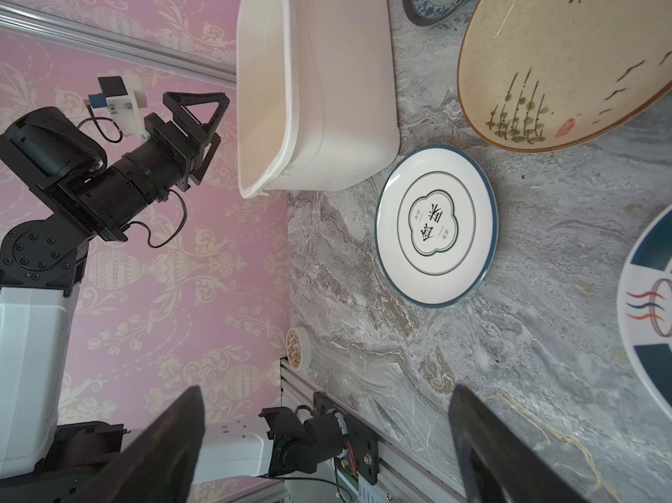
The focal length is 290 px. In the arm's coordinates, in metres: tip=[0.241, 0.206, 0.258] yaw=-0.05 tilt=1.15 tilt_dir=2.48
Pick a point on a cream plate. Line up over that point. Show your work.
Cream plate: at (583, 61)
Going straight down, the gripper lands at: (618, 331)
Offset right in the image ≈ -0.009 m
Offset up in the image ≈ 0.193 m
Image right, in the arm's axes = (cos(yaw), sin(yaw)) = (cos(-0.05), sin(-0.05)) = (0.999, -0.050)
Image up, in the arm's axes = (-sin(yaw), cos(yaw)) = (0.050, 0.999)
Move = offset right * image right + offset up * image up = -0.009 * (0.999, -0.050) + 0.193 * (0.050, 0.999) = (0.001, 0.193) m
New position = tip + move = (0.241, 0.206) + (0.001, 0.193) = (0.242, 0.399) m
Length of the move = sqrt(0.001^2 + 0.193^2) = 0.193 m
Lined up before moving (within 0.02 m)? 0.193 >= 0.02, so no
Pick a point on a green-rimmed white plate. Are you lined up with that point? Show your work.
Green-rimmed white plate: at (436, 224)
Going straight down, the gripper lands at: (618, 331)
Offset right in the image ≈ -0.159 m
Offset up in the image ≈ 0.088 m
Image right, in the arm's axes = (cos(yaw), sin(yaw)) = (cos(-0.05), sin(-0.05)) = (0.999, -0.050)
Image up, in the arm's axes = (-sin(yaw), cos(yaw)) = (0.050, 0.999)
Move = offset right * image right + offset up * image up = -0.159 * (0.999, -0.050) + 0.088 * (0.050, 0.999) = (-0.154, 0.096) m
New position = tip + move = (0.241, 0.206) + (-0.154, 0.096) = (0.087, 0.302) m
Length of the move = sqrt((-0.154)^2 + 0.096^2) = 0.181 m
Lined up (within 0.02 m)? 0.181 >= 0.02, so no
